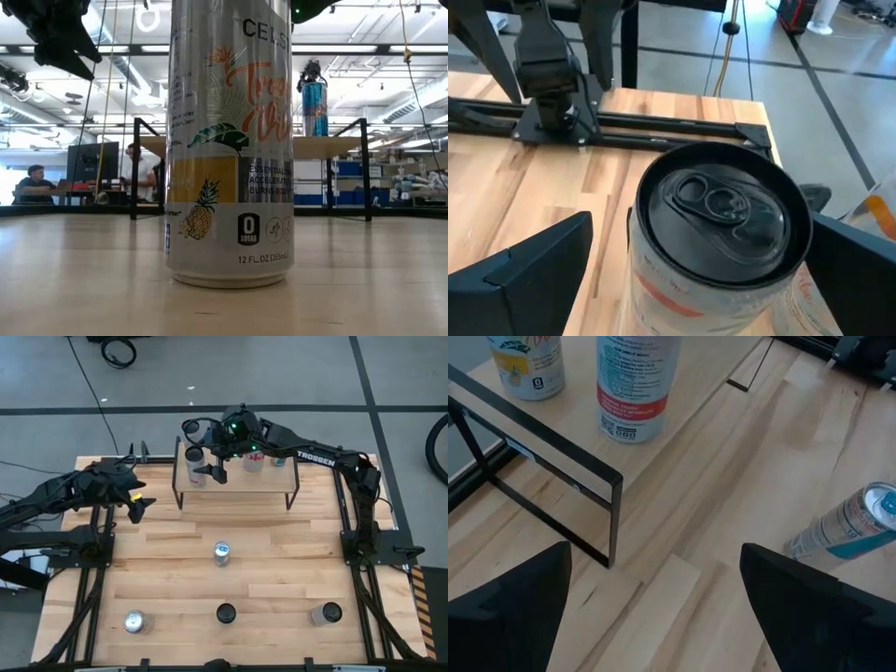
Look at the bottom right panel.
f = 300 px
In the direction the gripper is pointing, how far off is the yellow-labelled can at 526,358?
16.2 cm
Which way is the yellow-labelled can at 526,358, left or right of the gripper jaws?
left
